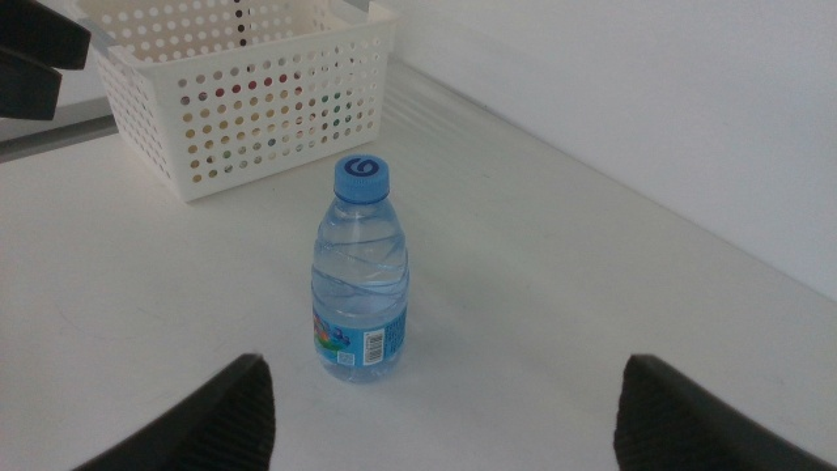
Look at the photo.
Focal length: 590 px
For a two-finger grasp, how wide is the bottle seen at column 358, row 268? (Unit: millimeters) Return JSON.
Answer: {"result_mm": 58}
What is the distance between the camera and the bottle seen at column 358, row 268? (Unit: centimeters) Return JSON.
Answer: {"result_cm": 35.0}
